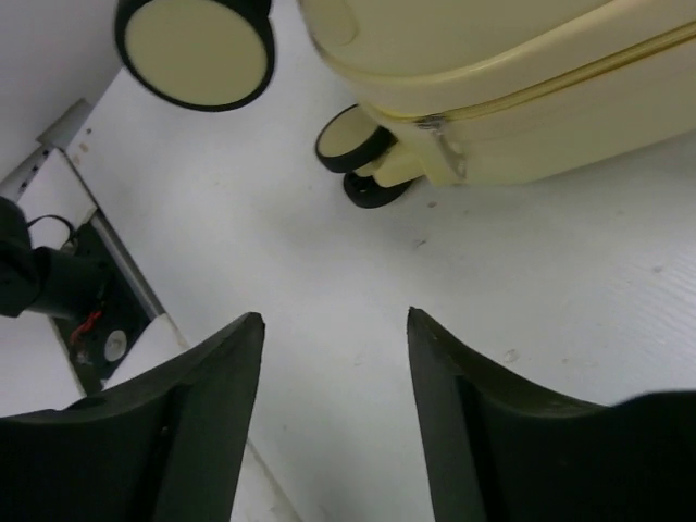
### If the suitcase shell is tapped gently on its right side as the camera sees it, so it shifts a bit, are the caster wheel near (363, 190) and the suitcase shell further apart or closer together afterwards?
closer together

### To extend this photo's scene beyond the suitcase shell, continuing away from the gripper, should I add canvas on the right or left edge?
right

